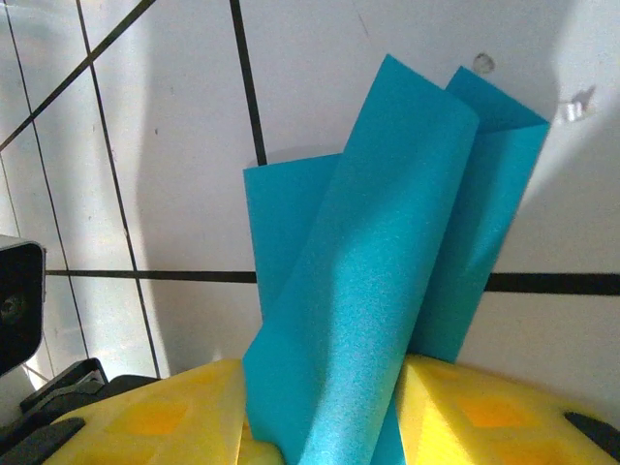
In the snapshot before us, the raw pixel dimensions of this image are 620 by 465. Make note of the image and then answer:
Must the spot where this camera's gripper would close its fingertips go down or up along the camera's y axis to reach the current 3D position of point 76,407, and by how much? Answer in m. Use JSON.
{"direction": "down", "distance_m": 0.025}

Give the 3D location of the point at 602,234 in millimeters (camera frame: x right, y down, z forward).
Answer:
(49, 0, 63)

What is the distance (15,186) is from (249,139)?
10.75 inches

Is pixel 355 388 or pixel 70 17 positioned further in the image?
pixel 70 17

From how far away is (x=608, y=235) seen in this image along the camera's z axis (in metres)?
0.06

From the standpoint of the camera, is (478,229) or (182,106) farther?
(182,106)

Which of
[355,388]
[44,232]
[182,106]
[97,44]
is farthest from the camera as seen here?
[44,232]

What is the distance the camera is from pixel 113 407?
68 mm

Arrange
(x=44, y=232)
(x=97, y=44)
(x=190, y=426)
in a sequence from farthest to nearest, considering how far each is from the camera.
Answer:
(x=44, y=232)
(x=97, y=44)
(x=190, y=426)

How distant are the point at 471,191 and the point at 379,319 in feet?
0.10

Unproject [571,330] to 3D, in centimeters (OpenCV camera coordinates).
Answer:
(4.7, 1.7, 6.8)

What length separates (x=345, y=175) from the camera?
0.260ft

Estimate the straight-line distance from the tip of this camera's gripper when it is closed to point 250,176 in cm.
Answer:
5.7

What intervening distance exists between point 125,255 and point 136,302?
2.4 cm

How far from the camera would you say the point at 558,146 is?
65 mm

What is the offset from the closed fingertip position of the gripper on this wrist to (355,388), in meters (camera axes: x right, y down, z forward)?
(0.008, 0.000, -0.008)

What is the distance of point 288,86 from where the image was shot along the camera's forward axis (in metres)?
0.10

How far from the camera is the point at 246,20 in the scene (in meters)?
0.10

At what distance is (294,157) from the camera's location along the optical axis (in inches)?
4.07

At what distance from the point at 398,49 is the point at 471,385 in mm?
69

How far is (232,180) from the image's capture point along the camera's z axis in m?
0.12

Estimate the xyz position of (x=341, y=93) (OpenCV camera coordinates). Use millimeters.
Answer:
(8, -34, 90)

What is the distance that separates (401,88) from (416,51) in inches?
0.48

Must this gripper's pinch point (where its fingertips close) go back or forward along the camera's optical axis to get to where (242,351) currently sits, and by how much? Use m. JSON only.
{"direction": "forward", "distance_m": 0.043}

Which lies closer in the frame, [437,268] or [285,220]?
[437,268]

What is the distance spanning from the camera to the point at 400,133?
2.81 inches
